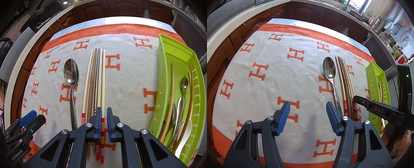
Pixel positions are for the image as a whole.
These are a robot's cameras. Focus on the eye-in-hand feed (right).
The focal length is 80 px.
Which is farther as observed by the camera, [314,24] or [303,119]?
[314,24]

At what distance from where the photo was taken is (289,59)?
0.202m

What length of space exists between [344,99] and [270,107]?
6.71 inches

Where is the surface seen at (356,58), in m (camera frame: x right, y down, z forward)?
(0.213, -0.099, 0.292)

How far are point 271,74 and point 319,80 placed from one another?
0.383ft

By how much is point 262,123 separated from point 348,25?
1132mm

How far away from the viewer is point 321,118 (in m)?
0.153

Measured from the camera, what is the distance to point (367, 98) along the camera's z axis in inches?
8.23

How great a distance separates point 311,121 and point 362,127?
0.105 metres

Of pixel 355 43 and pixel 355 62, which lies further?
pixel 355 43

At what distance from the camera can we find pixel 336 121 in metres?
0.076

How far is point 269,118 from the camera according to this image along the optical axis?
7.4 cm

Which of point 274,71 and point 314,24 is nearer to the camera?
point 274,71

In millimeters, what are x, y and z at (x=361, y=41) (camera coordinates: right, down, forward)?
(779, -583, 875)

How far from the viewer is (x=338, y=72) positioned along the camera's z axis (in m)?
0.223

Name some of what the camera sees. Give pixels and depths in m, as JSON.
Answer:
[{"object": "spoon", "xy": [329, 68], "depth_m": 0.196}, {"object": "tray", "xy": [373, 72], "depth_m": 0.220}]

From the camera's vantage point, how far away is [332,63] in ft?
0.663

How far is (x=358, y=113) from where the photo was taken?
0.176m
